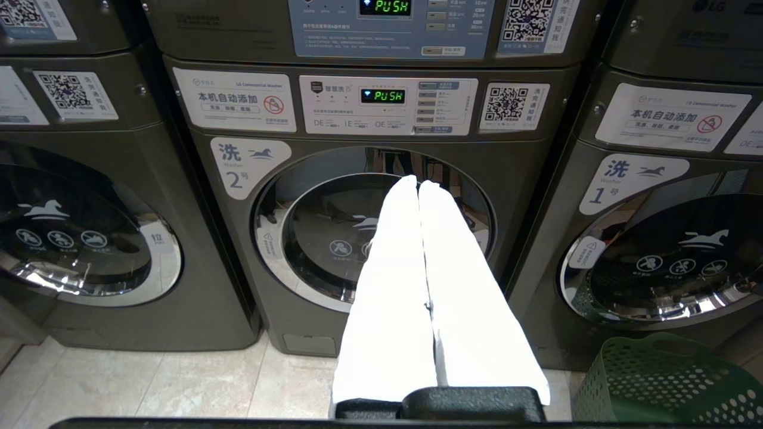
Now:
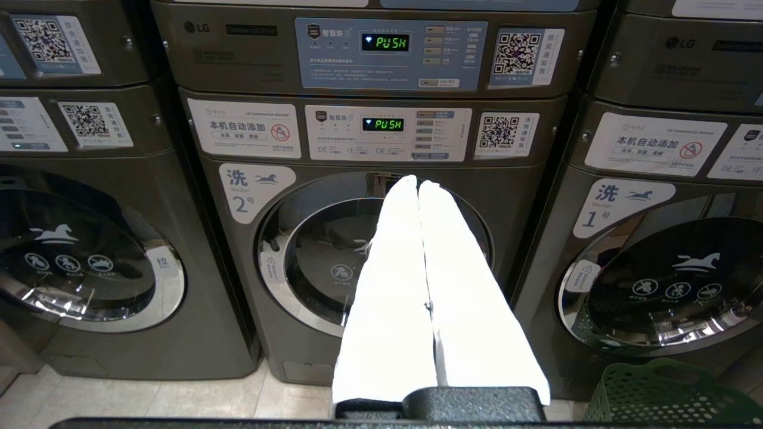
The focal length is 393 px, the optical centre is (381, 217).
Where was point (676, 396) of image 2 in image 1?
[672, 368]
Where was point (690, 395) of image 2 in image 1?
[686, 368]
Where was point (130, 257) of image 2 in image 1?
[125, 231]
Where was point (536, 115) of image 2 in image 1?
[546, 86]
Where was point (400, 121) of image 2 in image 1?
[401, 93]
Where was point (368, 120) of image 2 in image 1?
[367, 92]
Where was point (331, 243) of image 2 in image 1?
[330, 216]
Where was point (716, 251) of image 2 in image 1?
[724, 227]
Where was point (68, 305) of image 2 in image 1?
[65, 279]
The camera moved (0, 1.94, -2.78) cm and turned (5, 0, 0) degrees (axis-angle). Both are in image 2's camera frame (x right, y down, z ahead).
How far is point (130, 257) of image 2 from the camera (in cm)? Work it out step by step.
Match in image 1: (125, 231)
Lens distortion: small
Corrected for the turn = (125, 231) rotated by (-5, 0, 0) degrees = (123, 266)
Parallax in y = 266 − 257 = 9 px, too small to triangulate
Depth ≈ 92.5 cm
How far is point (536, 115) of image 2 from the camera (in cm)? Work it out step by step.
Match in image 1: (546, 86)
Lens distortion: small
Corrected for the turn = (546, 86) rotated by (-5, 0, 0) degrees = (542, 123)
Parallax in y = 123 − 115 = 8 px, too small to triangulate
Depth ≈ 67.4 cm
